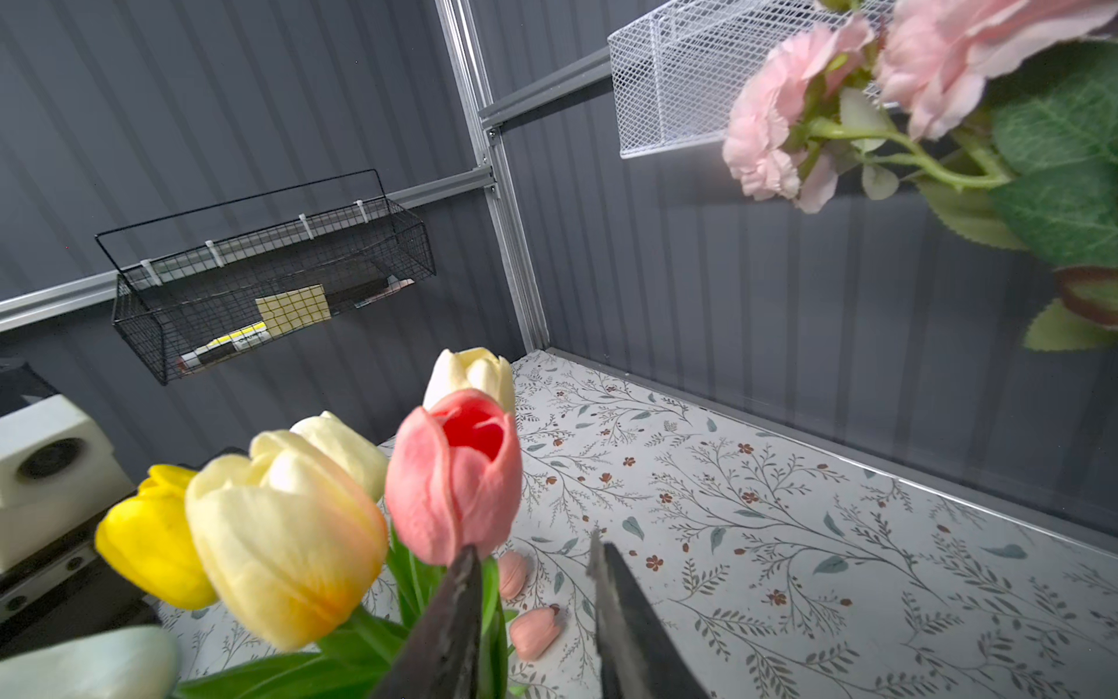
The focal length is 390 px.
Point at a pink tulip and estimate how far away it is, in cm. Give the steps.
Pixel: (452, 486)
Endpoints: (388, 472), (520, 482)
Apparent size = √((520 − 388)² + (482 − 472)²) = 132 px
Actual size ≈ 3.2 cm
Depth = focal length × actual size / apparent size = 390 × 3.2 / 132 = 9.5 cm
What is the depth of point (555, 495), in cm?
51.1
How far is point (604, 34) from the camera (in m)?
0.504
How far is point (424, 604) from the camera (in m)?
0.134
